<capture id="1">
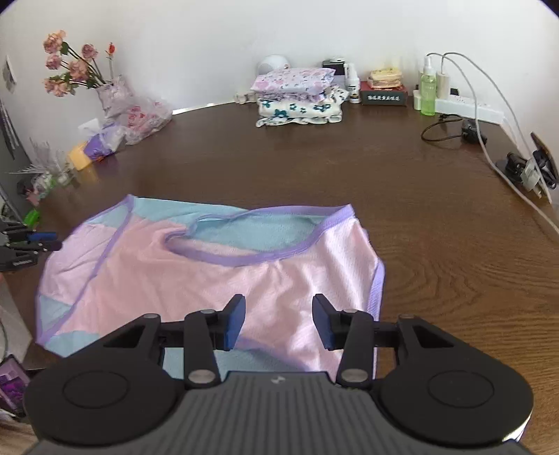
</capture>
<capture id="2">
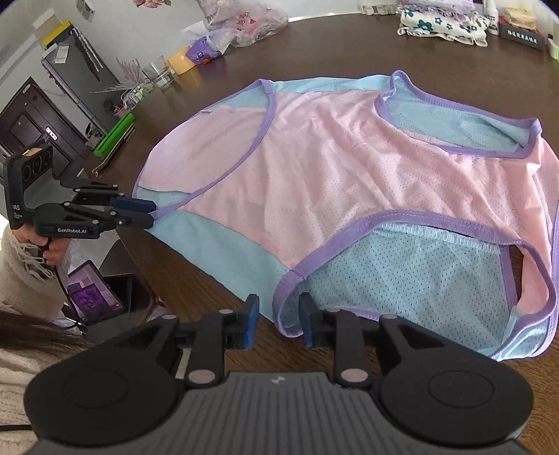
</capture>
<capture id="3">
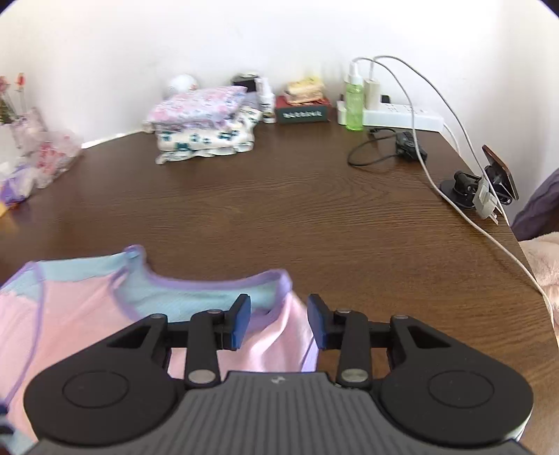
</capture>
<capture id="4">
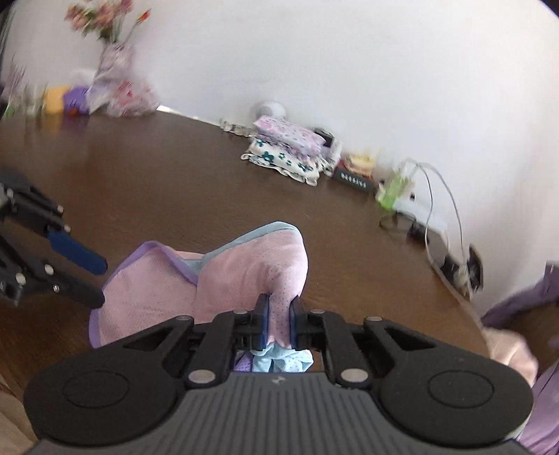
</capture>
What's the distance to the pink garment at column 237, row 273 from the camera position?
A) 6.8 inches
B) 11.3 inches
A

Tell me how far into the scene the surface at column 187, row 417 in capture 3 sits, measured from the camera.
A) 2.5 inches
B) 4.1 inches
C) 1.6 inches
C

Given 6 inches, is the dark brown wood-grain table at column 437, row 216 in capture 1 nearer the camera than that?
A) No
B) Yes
A

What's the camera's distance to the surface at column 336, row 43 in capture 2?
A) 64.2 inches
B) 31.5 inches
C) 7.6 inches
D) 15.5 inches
D

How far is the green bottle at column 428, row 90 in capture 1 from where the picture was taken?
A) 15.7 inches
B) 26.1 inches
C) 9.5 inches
A

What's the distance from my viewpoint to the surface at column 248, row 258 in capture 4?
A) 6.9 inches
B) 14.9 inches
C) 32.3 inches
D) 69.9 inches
A

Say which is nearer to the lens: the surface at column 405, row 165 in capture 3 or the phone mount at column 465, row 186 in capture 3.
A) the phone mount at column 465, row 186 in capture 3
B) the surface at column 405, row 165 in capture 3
A

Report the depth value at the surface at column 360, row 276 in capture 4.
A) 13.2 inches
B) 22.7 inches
A

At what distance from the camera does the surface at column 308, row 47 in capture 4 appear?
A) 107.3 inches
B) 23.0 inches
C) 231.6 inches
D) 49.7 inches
B

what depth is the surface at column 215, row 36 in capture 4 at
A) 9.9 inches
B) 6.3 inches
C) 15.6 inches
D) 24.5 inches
D

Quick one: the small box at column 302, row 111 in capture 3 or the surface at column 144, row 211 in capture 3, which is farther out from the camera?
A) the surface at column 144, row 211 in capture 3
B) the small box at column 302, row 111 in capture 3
B

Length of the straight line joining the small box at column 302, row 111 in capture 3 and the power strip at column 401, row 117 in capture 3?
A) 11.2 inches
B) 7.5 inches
B

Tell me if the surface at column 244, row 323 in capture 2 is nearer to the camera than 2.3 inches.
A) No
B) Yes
A

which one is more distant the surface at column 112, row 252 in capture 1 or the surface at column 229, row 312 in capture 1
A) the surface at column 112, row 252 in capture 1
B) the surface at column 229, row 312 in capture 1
A

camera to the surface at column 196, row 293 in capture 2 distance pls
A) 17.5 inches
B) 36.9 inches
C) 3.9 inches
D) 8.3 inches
D

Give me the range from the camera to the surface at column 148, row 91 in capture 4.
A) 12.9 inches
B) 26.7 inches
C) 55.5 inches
B

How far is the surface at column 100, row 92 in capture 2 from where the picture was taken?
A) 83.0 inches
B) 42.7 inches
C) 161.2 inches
A

